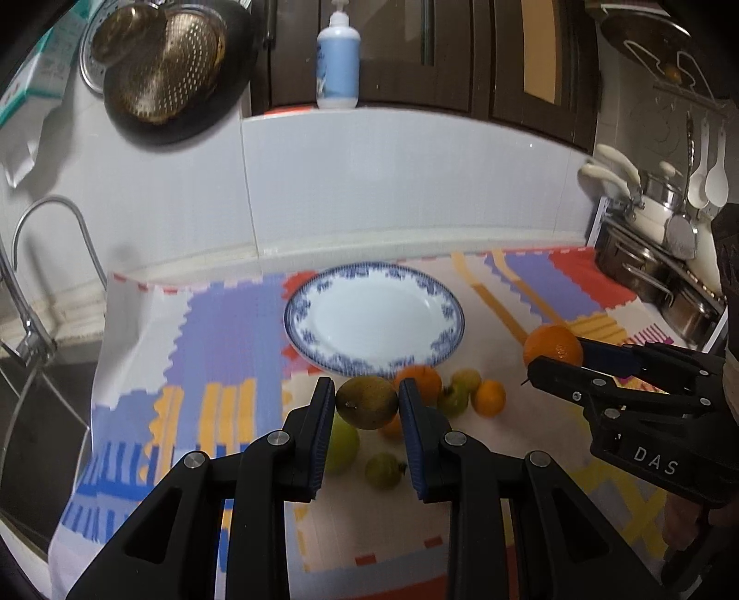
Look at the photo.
1. Give the depth of point <408, 397> relative to the camera.
The image puts point <408, 397> at a depth of 0.101 meters.
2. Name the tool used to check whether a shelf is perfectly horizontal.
A spirit level
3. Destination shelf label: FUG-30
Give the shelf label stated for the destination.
The destination shelf label is FUG-30.
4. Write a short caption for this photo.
Grippers holding fruit in a kitchen
5. Checking: how far is point <493, 215> from my camera right now?
The depth of point <493, 215> is 0.456 meters.
6. How far away from the viewer does the round brownish-green fruit at <366, 402> sit?
Measured from the camera, the round brownish-green fruit at <366, 402> is 0.111 meters away.
7. I want to know how far the white-and-blue pump bottle at <338, 69> is from the camera.
Along the camera's viewing axis, the white-and-blue pump bottle at <338, 69> is 0.270 meters out.
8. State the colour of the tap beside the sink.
The tap is silver.
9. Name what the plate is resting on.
A colourful patterned cloth
